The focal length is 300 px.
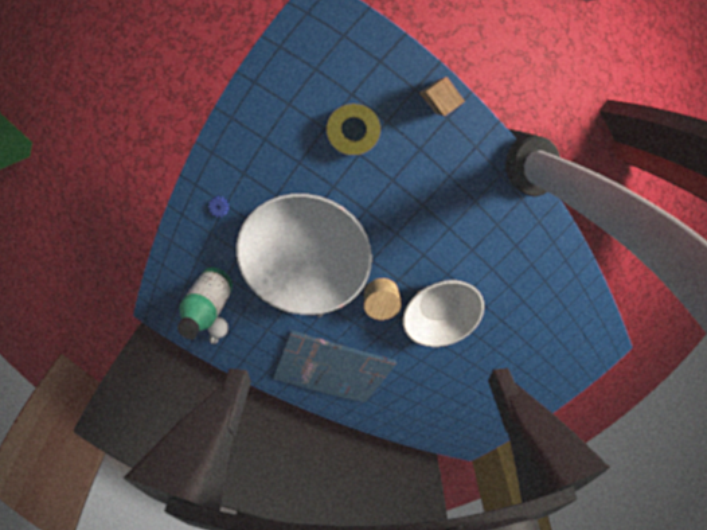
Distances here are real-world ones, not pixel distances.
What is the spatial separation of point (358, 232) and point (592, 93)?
4.254 feet

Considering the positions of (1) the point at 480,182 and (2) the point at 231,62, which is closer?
(1) the point at 480,182

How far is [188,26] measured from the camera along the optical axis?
2.394 feet

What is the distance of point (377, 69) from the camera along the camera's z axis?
31.0cm

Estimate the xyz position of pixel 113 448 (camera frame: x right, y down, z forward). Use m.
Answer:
(-0.488, 0.370, 0.384)

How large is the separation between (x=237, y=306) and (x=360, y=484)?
0.657 m

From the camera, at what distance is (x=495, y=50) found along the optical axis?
0.801 m

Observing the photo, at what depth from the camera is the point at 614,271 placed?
127.4cm

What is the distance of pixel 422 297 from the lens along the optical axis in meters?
0.475

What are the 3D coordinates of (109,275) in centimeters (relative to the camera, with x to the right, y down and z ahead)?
(-133.9, 4.5, 125.8)

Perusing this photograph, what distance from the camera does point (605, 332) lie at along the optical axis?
54.9cm

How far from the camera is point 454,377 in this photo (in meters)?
0.589

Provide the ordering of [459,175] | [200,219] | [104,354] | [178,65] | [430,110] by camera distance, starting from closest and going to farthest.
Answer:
1. [430,110]
2. [459,175]
3. [200,219]
4. [178,65]
5. [104,354]

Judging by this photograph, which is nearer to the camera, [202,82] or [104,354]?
[202,82]

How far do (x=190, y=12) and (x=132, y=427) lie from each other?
130.6cm

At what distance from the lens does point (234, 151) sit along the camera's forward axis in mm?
358

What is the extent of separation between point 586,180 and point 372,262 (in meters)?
0.311

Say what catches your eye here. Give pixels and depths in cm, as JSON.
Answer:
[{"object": "gear", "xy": [217, 209], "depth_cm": 39.2}, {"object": "block", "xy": [442, 97], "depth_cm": 29.7}, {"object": "bulb", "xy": [218, 330], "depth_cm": 47.3}, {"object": "bowl", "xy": [304, 254], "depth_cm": 43.4}, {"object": "bottle", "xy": [203, 301], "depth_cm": 37.7}, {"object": "cylinder", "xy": [382, 299], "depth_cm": 43.8}]
